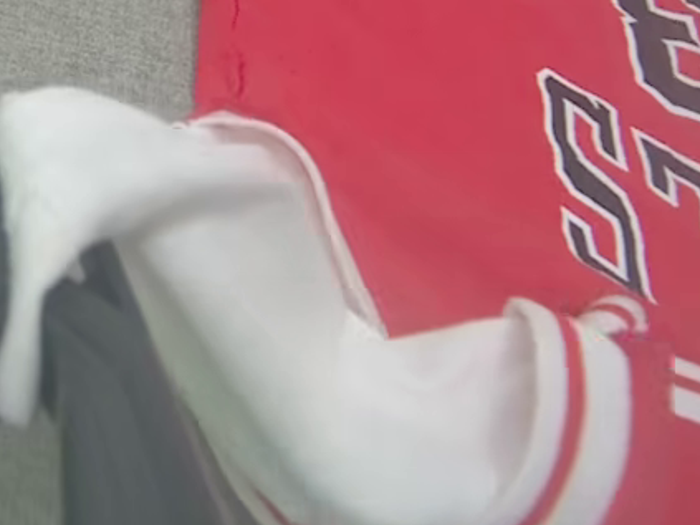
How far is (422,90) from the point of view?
0.784ft

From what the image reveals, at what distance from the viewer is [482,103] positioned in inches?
9.69

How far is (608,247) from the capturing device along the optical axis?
0.24 m

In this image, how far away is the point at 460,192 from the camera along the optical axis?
8.77 inches

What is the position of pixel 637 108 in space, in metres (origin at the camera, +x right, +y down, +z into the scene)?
(0.082, -0.047, 0.275)

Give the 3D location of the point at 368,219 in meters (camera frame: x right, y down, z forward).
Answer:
(0.004, -0.010, 0.206)

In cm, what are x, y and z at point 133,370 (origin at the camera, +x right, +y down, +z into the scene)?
(-1.8, 1.0, 7.2)

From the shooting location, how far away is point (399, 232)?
20.8 centimetres

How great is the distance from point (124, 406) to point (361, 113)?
16.4cm

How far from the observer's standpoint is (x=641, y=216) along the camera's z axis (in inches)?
9.91

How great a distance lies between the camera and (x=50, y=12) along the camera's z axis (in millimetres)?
195

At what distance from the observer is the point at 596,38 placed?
28.5cm

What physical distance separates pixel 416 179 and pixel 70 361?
0.15 m

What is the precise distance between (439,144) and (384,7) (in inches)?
1.94

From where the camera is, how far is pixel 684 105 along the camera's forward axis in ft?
0.94
